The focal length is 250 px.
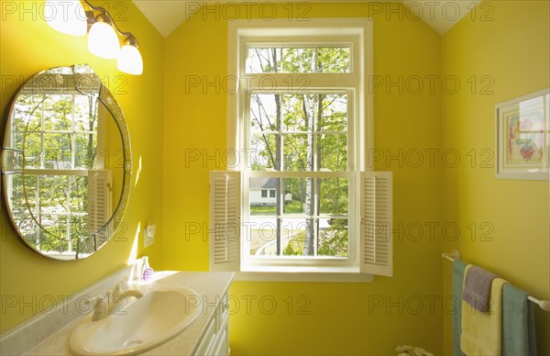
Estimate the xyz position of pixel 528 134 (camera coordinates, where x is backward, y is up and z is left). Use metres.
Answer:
(-1.05, 0.19, -1.08)

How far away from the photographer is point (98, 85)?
1031 millimetres

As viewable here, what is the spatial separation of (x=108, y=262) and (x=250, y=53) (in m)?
1.50

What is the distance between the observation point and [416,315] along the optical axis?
1.58m

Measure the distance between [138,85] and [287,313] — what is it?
1629 mm

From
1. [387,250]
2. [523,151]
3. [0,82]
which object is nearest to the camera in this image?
[0,82]

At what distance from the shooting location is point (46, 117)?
0.82m

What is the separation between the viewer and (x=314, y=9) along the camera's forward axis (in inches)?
62.7

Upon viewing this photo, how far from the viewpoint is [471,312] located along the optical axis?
1220 mm

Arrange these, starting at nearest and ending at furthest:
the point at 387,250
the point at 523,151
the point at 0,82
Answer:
1. the point at 0,82
2. the point at 523,151
3. the point at 387,250

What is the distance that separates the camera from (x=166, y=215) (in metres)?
1.63

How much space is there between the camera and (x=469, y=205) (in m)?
1.39

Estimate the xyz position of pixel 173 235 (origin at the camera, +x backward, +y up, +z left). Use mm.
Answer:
(-1625, -377, 666)

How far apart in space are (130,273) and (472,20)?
225 centimetres

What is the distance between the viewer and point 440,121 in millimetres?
1594

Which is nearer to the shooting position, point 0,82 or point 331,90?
point 0,82

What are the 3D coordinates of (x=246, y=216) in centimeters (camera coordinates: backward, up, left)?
(-170, -27, 20)

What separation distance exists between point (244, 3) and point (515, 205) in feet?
6.11

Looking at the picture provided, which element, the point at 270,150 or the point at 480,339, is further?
the point at 270,150

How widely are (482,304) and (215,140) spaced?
5.36 ft

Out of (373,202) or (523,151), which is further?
(373,202)

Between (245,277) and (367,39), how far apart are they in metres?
1.71

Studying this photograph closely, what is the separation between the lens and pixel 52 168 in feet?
2.76
